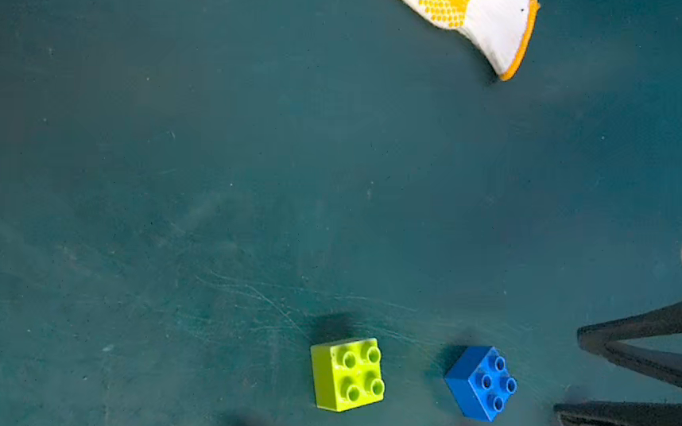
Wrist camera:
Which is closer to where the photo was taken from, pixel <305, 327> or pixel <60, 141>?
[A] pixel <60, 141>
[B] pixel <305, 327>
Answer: A
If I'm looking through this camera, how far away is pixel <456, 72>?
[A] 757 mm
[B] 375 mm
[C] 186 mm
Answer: B
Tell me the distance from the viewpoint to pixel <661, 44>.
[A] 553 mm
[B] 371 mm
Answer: A
